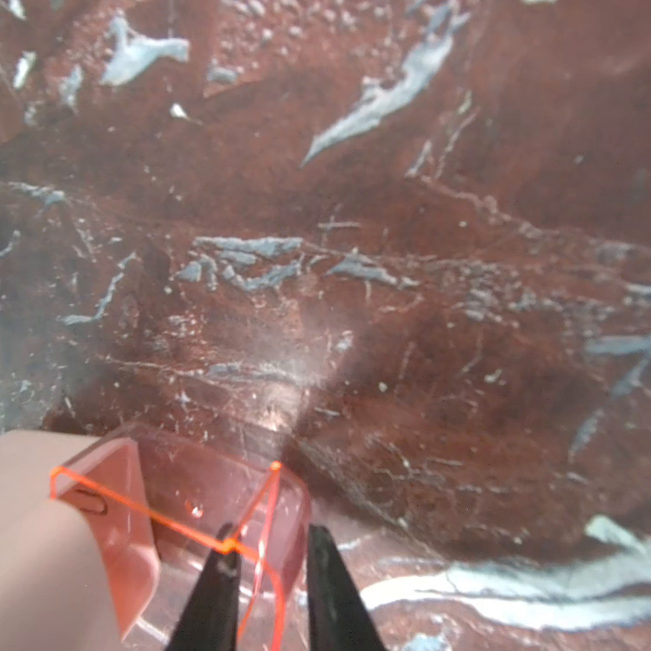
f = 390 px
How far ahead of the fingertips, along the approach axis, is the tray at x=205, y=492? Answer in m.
0.021 m

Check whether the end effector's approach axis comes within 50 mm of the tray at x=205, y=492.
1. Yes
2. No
1

